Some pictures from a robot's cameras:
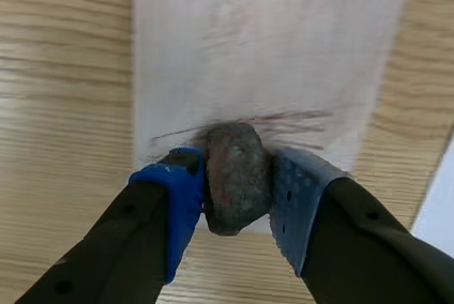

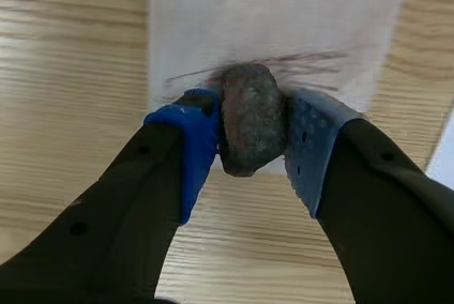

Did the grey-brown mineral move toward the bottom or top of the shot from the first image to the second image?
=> top
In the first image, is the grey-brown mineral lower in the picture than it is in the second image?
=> yes
